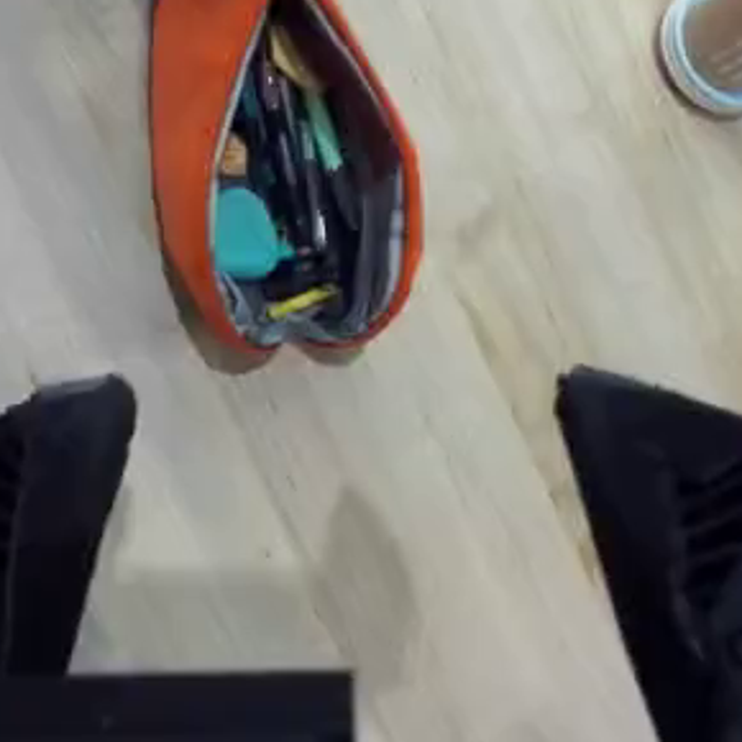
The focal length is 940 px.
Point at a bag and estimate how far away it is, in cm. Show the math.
Location: (285, 162)
Edge pixels: (151, 125), (391, 106)
Size in pixels = √((391 − 151)² + (125 − 106)²) = 241 px
Physical size ≈ 10.6 cm
Distance from the camera = focal length × physical size ÷ size in pixels = 940 × 10.6 ÷ 241 = 41.3 cm
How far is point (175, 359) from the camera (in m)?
0.450
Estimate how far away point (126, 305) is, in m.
0.447
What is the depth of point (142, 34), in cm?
46.9
